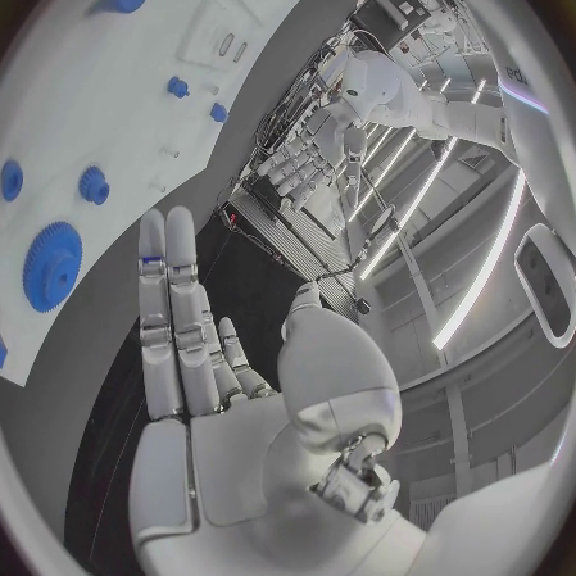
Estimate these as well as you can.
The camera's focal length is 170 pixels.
**depth of the point at column 394, row 271
Answer in m. Leave out the unit.**
3.28

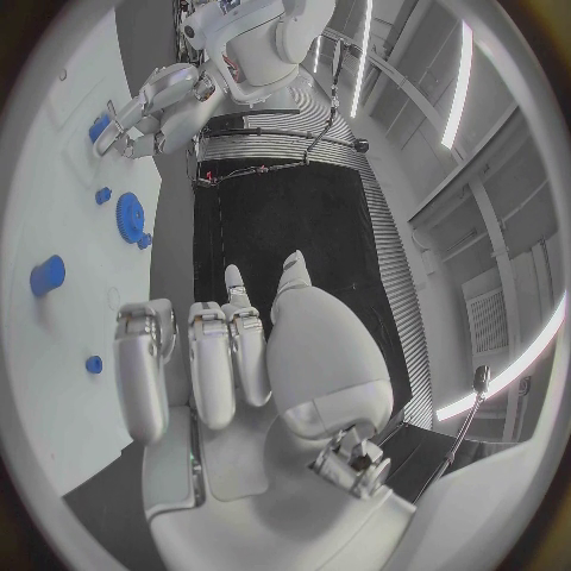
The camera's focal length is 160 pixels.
**depth of the point at column 376, row 261
Answer in m. Leave out the unit.**
1.17

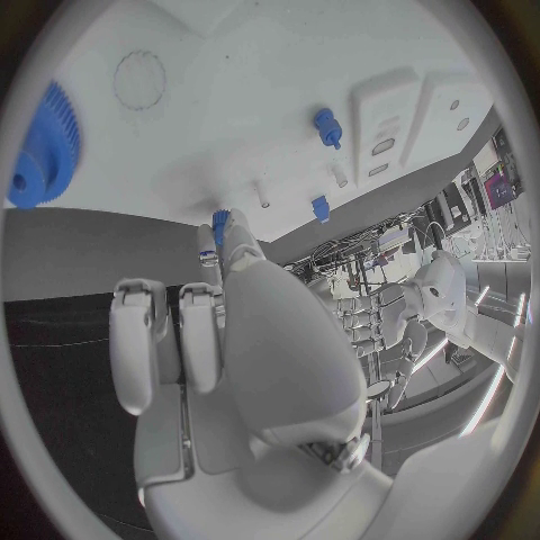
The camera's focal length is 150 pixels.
**depth of the point at column 286, row 253
Answer in m. Leave out the unit.**
0.45

